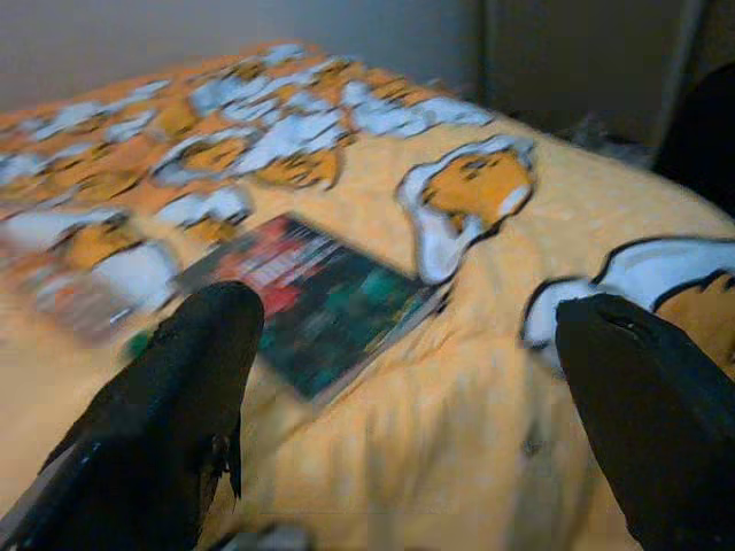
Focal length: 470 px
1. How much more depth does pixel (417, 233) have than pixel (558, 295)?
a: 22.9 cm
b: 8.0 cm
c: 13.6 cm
b
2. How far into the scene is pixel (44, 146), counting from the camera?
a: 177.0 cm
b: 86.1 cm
b
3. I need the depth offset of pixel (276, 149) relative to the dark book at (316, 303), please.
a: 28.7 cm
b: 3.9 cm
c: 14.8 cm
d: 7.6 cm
a
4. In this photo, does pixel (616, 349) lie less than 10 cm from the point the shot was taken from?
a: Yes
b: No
a
